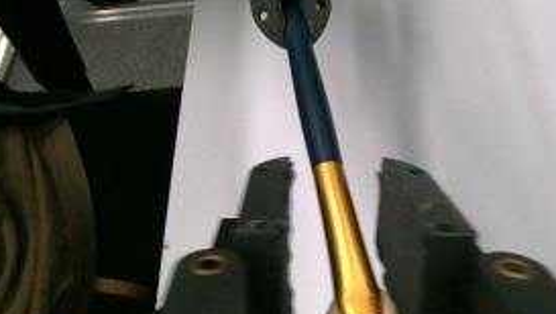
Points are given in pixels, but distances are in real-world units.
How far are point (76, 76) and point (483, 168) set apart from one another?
449mm

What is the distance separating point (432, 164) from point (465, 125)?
0.096ft

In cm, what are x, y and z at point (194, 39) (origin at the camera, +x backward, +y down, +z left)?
(-28.3, -7.4, 5.3)

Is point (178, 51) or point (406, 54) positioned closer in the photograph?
point (406, 54)

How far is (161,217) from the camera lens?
37.0 centimetres

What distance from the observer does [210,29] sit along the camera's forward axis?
0.285 m

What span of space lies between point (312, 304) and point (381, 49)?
15.1cm

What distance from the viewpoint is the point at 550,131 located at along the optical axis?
8.57 inches

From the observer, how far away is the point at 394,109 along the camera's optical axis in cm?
23.8

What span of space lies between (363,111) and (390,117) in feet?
0.048

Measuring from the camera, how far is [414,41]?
25.9 centimetres

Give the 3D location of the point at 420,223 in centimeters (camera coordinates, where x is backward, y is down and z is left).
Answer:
(-7.4, 1.1, -2.4)

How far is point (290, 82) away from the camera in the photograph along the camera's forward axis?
0.257 meters

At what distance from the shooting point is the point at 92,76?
1.062m

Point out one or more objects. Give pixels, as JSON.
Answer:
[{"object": "gold ferrule", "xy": [347, 243]}]

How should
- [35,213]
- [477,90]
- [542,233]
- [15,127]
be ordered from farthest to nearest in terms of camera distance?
[15,127] → [35,213] → [477,90] → [542,233]

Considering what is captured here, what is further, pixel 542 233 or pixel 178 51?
pixel 178 51

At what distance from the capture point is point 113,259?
0.348m
